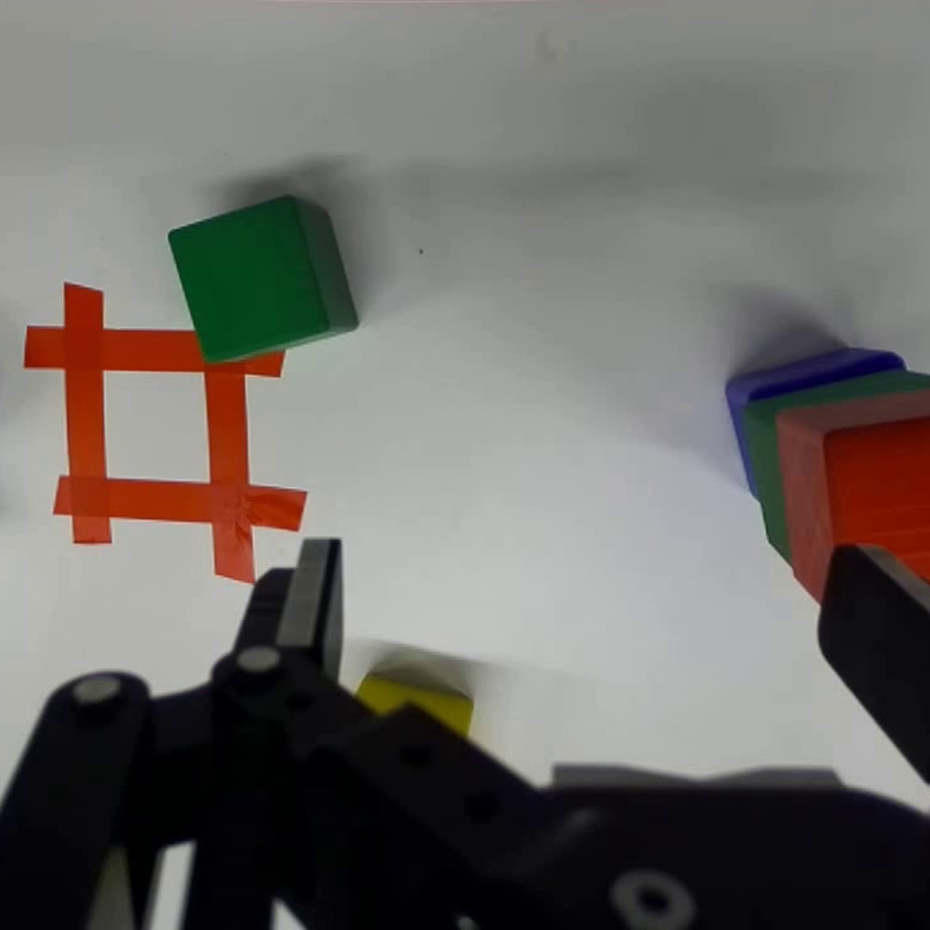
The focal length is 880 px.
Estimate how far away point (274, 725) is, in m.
0.104
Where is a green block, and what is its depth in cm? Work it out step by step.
Pixel: (256, 256)
Endpoints: (243, 209), (282, 348)
Apparent size = sqrt((282 - 243)^2 + (348 - 209)^2) = 144 px
Real size: about 5.0 cm
Depth = focal length * real size / apparent size = 880 * 5.0 / 144 = 30.6 cm
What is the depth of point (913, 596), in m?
0.133
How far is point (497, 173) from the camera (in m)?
0.344
